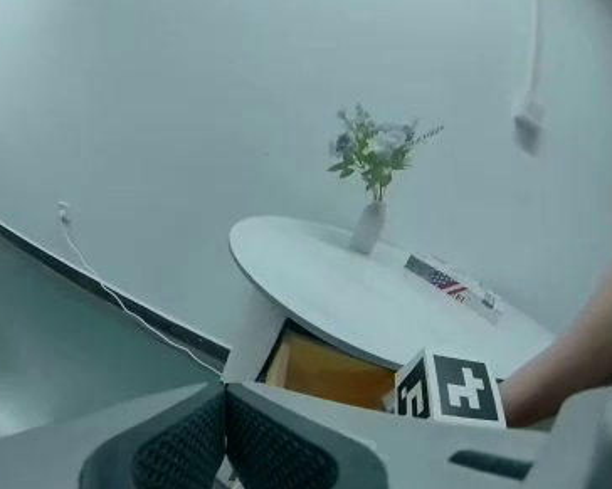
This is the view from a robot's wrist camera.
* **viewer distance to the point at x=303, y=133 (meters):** 0.798
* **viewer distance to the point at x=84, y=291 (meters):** 1.025
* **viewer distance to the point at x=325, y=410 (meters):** 0.075
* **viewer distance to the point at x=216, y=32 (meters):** 0.712
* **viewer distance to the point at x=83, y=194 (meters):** 0.892
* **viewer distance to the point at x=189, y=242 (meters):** 0.921
